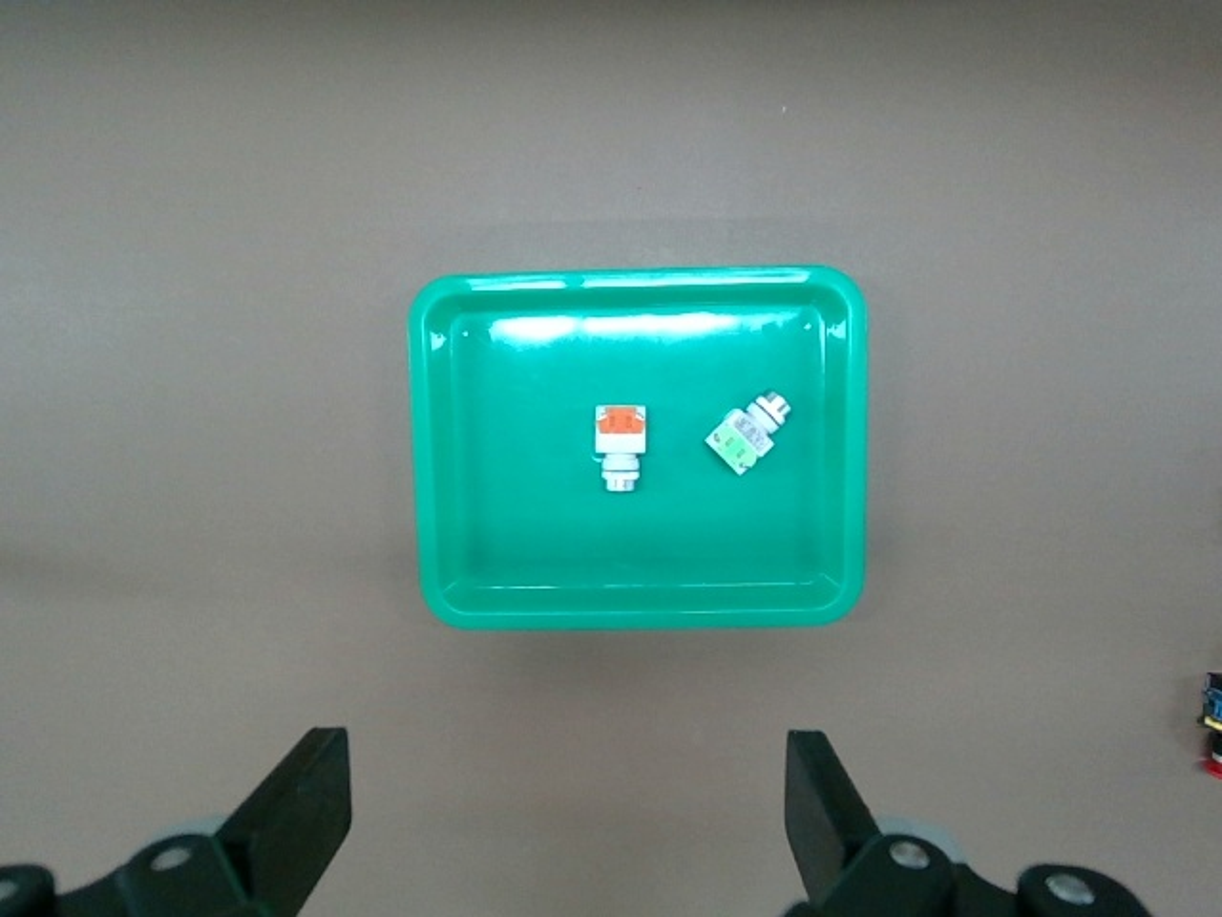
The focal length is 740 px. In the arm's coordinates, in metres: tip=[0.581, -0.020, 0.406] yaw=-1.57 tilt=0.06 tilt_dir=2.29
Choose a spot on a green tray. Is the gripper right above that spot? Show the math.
Green tray: pixel (516, 354)
Spot straight below the gripper: (625, 485)
Gap right in the image ≈ -0.083 m
Gap up in the image ≈ 0.098 m
Image right, in the arm's axes = (cos(yaw), sin(yaw)) = (cos(-1.57), sin(-1.57)) = (0.001, -1.000)
Image up, in the arm's axes = (-sin(yaw), cos(yaw)) = (1.000, 0.001)
Move = gap right · image right + gap up · image up = -0.083 · (0.001, -1.000) + 0.098 · (1.000, 0.001) = (0.098, 0.083) m
New position = tip + move = (0.581, -0.020) + (0.098, 0.083) = (0.679, 0.063) m
Length of the move = √(0.098² + 0.083²) = 0.128 m
Lined up (within 0.02 m)? 0.128 ≥ 0.02, so no
